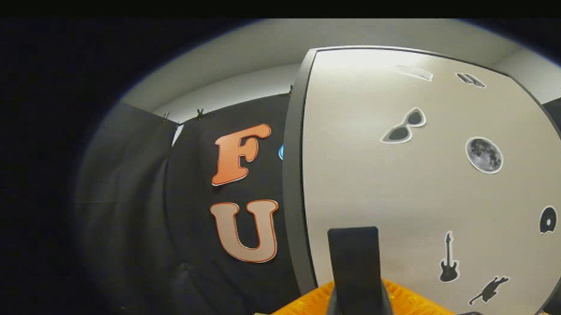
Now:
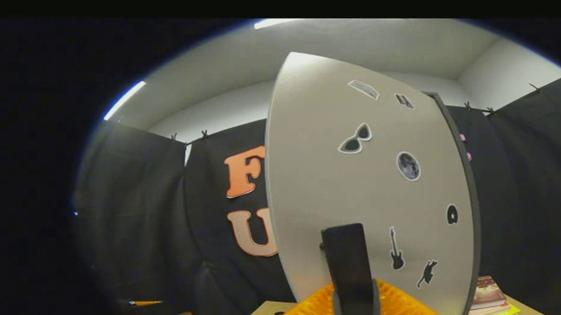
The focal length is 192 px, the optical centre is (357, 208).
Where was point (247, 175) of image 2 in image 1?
[240, 158]
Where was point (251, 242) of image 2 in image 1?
[238, 243]
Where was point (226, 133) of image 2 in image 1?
[224, 110]
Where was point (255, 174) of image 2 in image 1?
[250, 157]
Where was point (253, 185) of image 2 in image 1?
[246, 171]
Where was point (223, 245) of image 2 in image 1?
[204, 245]
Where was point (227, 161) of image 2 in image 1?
[218, 141]
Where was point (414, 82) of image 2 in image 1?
hidden
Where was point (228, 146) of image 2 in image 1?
[224, 125]
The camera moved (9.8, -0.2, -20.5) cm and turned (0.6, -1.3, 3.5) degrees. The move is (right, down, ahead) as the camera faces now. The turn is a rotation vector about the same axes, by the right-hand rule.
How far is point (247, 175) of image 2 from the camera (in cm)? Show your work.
Match in image 1: (240, 158)
Lens distortion: too large to triangulate
Depth ≈ 91.5 cm
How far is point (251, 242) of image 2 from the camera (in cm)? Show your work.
Match in image 1: (238, 243)
Lens distortion: too large to triangulate
Depth ≈ 89.4 cm
